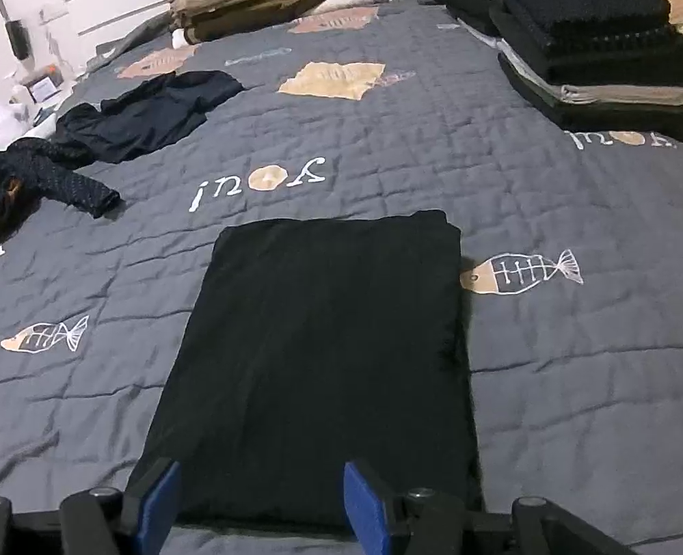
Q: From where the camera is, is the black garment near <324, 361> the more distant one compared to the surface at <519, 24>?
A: no
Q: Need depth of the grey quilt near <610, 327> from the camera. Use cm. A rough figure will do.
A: 43 cm
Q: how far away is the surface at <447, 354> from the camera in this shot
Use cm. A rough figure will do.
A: 40 cm
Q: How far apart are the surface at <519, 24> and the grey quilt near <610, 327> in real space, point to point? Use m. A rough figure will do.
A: 0.62 m
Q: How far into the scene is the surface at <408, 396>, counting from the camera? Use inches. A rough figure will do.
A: 15 in
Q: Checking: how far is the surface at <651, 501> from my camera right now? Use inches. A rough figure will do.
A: 12 in
